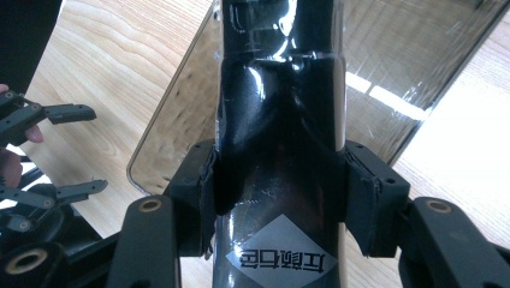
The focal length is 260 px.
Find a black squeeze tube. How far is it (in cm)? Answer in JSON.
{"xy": [278, 171], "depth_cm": 7.6}
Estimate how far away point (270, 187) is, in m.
0.08
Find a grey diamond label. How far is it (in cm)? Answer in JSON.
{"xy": [280, 258], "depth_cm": 7.7}
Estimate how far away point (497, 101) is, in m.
0.19
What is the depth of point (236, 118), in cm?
7.7
